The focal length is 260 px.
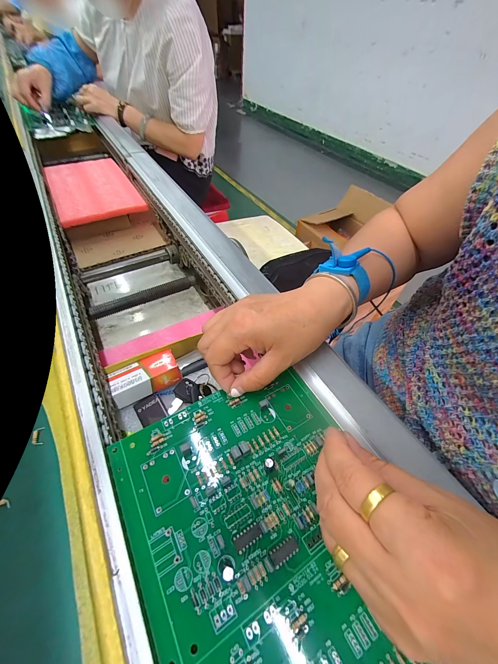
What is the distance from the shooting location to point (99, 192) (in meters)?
0.544

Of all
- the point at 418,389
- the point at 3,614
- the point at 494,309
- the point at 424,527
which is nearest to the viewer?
the point at 424,527

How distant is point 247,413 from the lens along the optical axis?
21.8cm

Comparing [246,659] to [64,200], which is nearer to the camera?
[246,659]

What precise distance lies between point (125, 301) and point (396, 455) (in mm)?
377

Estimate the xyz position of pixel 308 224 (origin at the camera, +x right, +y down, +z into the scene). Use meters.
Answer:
(0.279, -0.505, 1.206)

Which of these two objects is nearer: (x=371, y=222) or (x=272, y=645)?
(x=272, y=645)

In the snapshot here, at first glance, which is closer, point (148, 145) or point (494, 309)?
point (494, 309)

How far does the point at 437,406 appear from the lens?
244 mm

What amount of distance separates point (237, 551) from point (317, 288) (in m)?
0.197

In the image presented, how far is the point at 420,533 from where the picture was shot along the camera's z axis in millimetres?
98

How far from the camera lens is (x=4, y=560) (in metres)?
0.146

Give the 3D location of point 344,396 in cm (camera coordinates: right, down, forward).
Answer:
(8.3, 5.6, 22.3)

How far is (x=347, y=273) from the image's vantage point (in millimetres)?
231

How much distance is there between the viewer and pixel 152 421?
28.3 centimetres

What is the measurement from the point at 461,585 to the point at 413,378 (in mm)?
227

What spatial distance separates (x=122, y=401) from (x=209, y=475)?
15.0cm

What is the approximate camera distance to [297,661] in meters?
0.137

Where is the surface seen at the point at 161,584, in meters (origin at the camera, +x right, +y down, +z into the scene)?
(-0.052, 0.149, 0.151)

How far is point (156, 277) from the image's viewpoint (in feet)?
1.551

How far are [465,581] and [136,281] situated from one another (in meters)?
0.501

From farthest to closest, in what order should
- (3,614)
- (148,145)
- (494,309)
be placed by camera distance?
(148,145), (494,309), (3,614)

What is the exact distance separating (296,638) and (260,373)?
0.497 feet
